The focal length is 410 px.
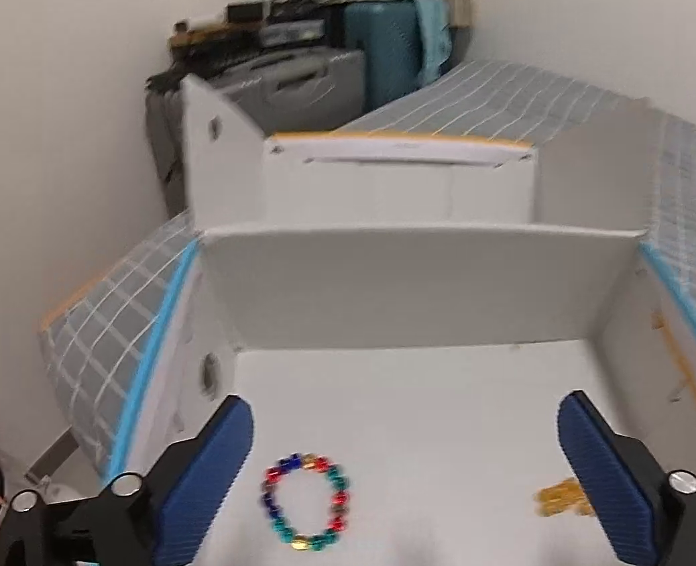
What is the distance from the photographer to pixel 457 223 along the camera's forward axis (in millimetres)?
267

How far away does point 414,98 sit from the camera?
92.8 centimetres

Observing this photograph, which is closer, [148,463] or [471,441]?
[148,463]

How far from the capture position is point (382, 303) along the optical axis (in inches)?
12.17

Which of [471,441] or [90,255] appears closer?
[471,441]

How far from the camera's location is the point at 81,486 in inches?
30.27

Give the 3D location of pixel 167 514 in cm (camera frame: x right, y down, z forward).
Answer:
(-3.7, 4.5, 6.7)

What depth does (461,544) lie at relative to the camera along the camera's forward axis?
21.8 centimetres

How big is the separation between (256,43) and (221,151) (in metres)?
0.602

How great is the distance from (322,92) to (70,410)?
734mm

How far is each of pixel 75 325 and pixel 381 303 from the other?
351mm

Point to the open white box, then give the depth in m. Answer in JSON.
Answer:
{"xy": [408, 382], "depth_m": 0.317}

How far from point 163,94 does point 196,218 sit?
55.9 centimetres

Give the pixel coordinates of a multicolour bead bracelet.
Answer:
(307, 503)

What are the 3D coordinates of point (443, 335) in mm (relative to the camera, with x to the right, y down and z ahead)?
(78, 43, 332)

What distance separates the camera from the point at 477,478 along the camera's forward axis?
9.91 inches

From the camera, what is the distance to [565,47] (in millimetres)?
970

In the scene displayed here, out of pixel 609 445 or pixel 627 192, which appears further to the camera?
pixel 627 192

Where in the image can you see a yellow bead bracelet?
(562, 499)

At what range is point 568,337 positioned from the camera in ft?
1.095
